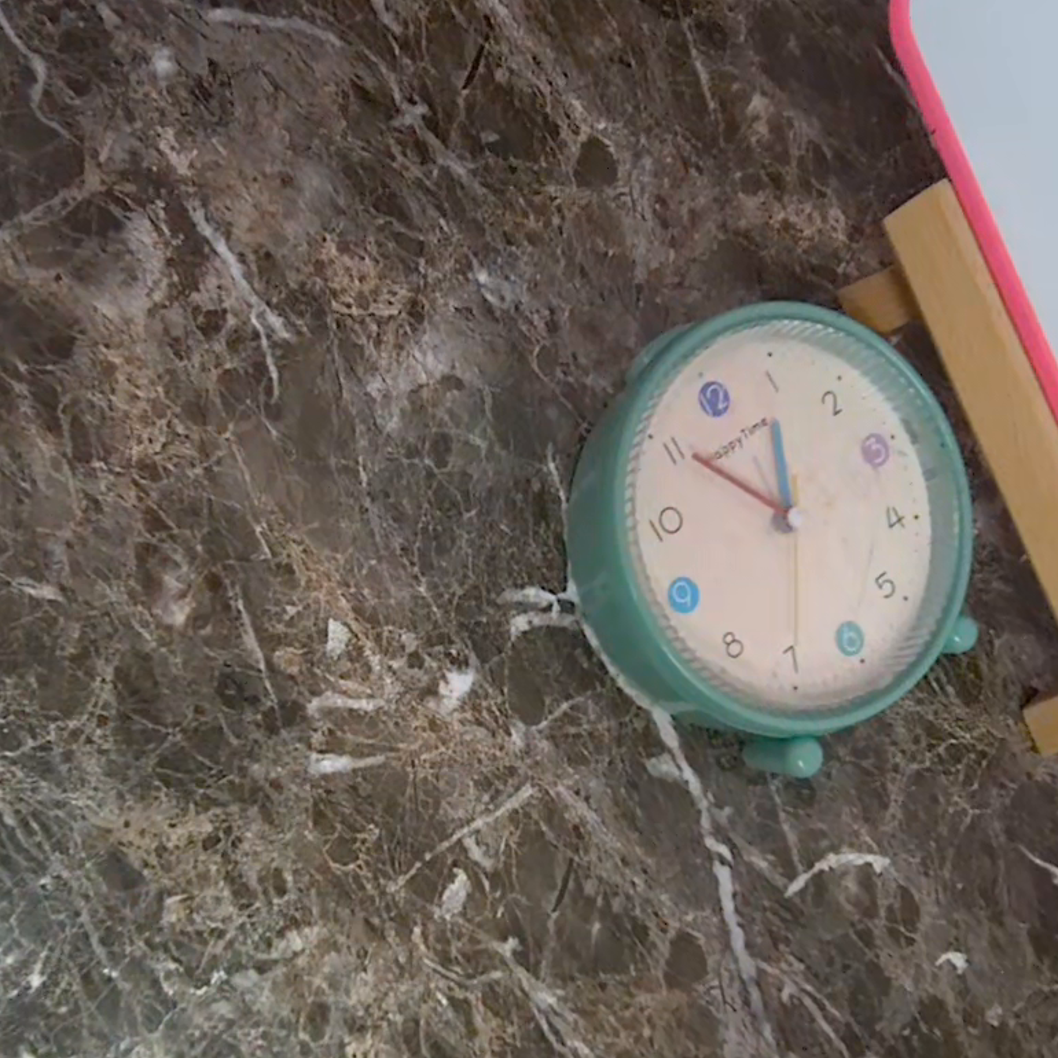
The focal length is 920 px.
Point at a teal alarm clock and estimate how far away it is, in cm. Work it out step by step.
Pixel: (772, 481)
Edge pixels: (635, 361), (902, 694)
Apparent span = sqrt((902 - 635)^2 + (694 - 361)^2) = 427 px
Real span: about 12.5 cm
Distance = focal length * real span / apparent span = 920 * 12.5 / 427 = 26.9 cm
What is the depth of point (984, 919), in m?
0.33
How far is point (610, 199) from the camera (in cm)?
31.0
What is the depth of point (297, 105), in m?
0.29
